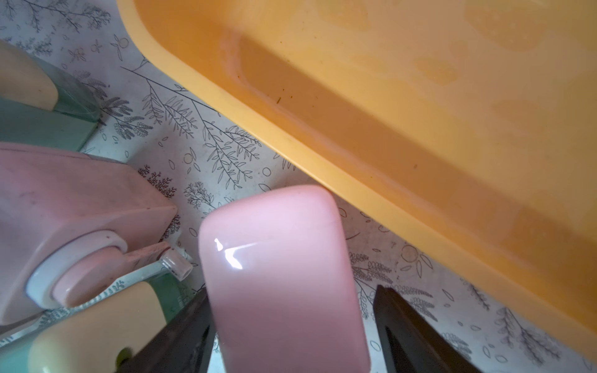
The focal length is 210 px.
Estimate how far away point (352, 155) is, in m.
0.144
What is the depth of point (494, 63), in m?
0.135
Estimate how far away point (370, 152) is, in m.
0.143
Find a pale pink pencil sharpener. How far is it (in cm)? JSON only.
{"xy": [274, 254], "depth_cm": 7.2}
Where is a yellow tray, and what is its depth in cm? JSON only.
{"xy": [430, 104], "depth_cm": 14.0}
